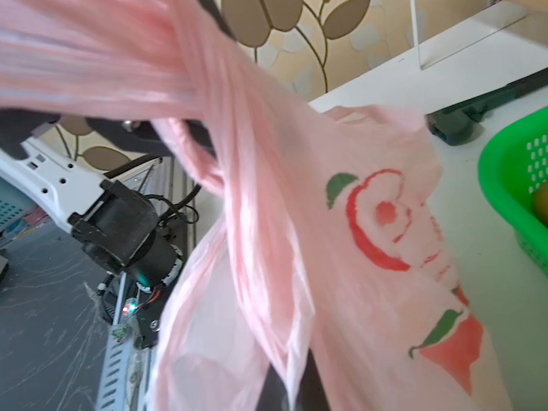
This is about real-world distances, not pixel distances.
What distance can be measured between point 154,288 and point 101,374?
0.109 m

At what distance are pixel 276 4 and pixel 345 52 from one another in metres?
0.173

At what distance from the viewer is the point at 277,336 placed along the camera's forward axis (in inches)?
3.29

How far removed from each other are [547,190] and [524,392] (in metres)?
0.160

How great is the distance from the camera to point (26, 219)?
0.771m

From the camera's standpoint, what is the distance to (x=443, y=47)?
55.6 centimetres

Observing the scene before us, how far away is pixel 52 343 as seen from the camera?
0.494 meters

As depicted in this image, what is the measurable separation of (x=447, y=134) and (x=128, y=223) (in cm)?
41.2

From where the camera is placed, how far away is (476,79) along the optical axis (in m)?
0.473

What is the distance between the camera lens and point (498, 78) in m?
0.453

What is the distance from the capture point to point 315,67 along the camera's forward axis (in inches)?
26.02

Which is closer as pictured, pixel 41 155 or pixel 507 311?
pixel 507 311

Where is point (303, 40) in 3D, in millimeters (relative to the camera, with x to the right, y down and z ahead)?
(63, -313, 623)

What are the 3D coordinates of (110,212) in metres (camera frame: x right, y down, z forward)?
(-0.184, 0.006, 0.375)

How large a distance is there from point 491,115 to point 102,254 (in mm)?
521

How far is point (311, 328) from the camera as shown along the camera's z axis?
0.085 meters

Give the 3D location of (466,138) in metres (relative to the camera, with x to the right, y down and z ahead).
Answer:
(0.256, -0.084, 0.405)

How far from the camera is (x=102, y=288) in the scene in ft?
1.649

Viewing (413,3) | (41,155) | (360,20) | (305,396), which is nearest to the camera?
(305,396)

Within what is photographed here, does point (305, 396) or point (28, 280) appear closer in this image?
point (305, 396)

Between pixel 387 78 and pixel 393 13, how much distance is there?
163 mm

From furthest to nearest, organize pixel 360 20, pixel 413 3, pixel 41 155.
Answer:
pixel 360 20 > pixel 413 3 > pixel 41 155

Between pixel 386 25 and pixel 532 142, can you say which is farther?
pixel 386 25
